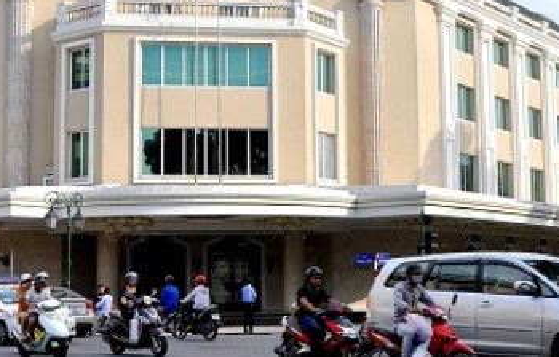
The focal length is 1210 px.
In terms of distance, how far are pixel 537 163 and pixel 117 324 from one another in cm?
3270

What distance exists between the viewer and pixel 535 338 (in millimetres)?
15801

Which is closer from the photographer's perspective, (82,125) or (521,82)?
(82,125)

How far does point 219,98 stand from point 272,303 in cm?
728

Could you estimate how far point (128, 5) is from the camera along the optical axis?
39468mm

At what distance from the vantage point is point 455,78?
151 ft

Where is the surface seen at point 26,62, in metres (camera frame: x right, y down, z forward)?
(-8.70, -3.99, 42.04)

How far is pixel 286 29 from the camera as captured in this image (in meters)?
39.7

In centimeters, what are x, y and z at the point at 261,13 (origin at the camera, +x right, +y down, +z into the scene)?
(-61, -545, 3980)

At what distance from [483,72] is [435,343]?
114 feet

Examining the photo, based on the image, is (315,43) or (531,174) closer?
(315,43)

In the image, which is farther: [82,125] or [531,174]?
[531,174]

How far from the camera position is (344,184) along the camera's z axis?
4178cm

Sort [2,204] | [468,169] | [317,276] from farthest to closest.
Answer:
[468,169] > [2,204] > [317,276]

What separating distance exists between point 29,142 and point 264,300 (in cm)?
966

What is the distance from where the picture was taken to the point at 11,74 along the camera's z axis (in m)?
41.9

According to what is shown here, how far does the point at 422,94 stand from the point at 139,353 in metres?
22.6

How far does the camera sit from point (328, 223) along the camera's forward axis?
40536mm

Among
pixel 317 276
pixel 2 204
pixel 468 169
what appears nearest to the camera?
pixel 317 276

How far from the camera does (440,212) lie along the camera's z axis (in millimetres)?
38300

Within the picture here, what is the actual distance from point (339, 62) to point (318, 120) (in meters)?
2.71

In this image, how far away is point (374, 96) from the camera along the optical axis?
4285cm

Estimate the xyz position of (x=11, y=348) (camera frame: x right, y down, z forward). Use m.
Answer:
(-5.69, 3.61, 26.45)
